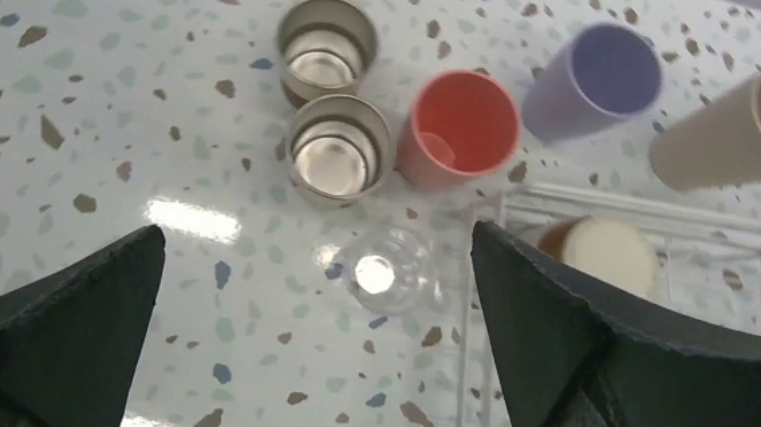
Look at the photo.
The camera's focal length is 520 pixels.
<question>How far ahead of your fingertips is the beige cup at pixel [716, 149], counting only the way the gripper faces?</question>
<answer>Around 190 millimeters forward.</answer>
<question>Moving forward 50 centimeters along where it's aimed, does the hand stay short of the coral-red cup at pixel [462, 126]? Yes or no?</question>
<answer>No.</answer>
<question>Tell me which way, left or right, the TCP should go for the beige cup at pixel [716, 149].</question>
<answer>Right, as far as I can tell.</answer>
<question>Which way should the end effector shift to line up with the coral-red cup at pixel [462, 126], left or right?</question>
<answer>Looks like right.</answer>
